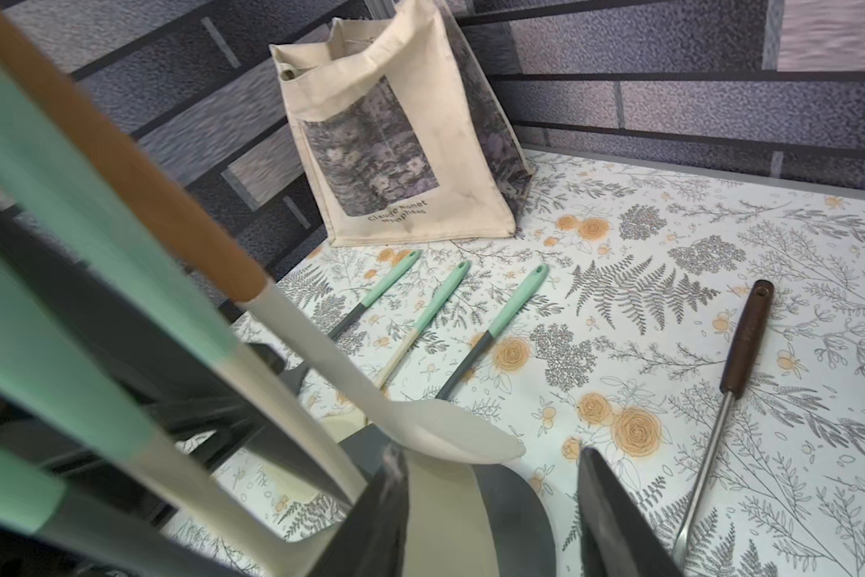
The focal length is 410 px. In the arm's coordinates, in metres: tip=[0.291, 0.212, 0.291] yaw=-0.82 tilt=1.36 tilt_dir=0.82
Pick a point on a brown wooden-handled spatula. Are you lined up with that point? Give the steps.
Brown wooden-handled spatula: at (755, 315)
Spot straight below the gripper: below the picture
Gap right in the picture ≈ 0.171 m
Gap up in the picture ≈ 0.208 m
Picture right, in the arm's axes = (cos(yaw), sin(yaw)) = (cos(-0.82), sin(-0.82)) = (0.682, -0.731)
Picture up, in the arm's axes = (-sin(yaw), cos(yaw)) = (0.731, 0.682)
Move = gap right × picture right + gap up × picture up = 0.171 × (0.682, -0.731) + 0.208 × (0.731, 0.682) = (0.269, 0.017) m
New position = tip + move = (0.291, 0.212) + (0.269, 0.017) = (0.560, 0.229) m
Distance to move = √(0.269² + 0.017²) = 0.270 m
Lined up (within 0.02 m)? 0.270 ≥ 0.02, so no
